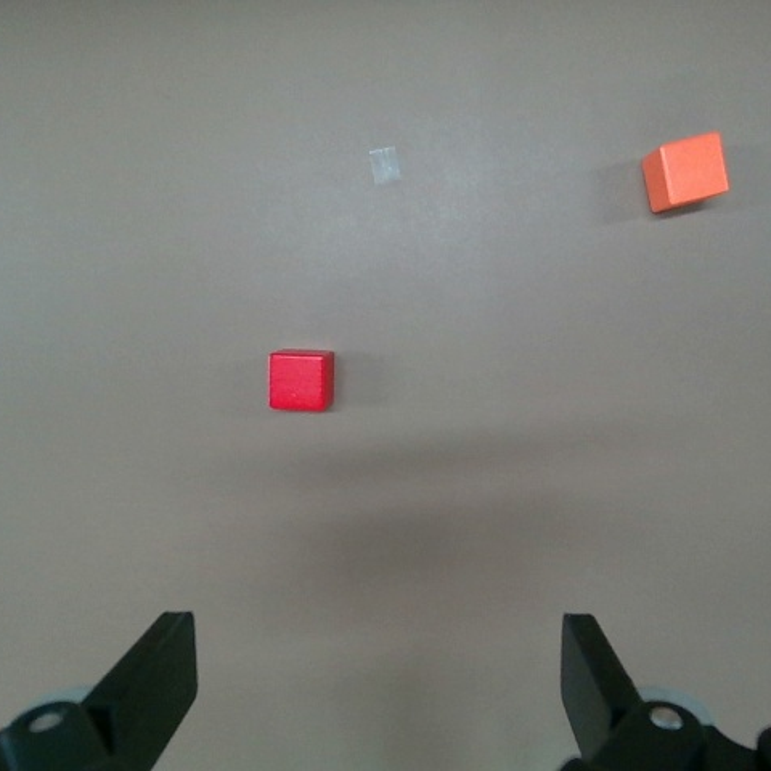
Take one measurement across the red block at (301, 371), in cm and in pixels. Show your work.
Real span ≈ 5.2 cm
Opposite edges: (301, 350), (301, 412)
Apparent span = 412 - 350 = 62 px
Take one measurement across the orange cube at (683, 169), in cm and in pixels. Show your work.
Real span ≈ 5.3 cm
Opposite edges: (676, 140), (692, 204)
Apparent span = √((692 - 676)² + (204 - 140)²) = 66 px
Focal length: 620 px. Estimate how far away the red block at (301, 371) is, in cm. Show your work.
Depth = focal length × real span / apparent span = 620 × 5.2 / 62 = 52.0 cm
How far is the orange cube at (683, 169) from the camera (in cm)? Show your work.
Depth = focal length × real span / apparent span = 620 × 5.3 / 66 = 49.8 cm
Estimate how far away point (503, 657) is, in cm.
61.9
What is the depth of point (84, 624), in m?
0.625
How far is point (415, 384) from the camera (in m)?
0.582
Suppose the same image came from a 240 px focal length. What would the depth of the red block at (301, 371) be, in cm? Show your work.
Depth = focal length × real span / apparent span = 240 × 5.2 / 62 = 20.1 cm
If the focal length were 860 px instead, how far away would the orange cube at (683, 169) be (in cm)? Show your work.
Depth = focal length × real span / apparent span = 860 × 5.3 / 66 = 69.1 cm
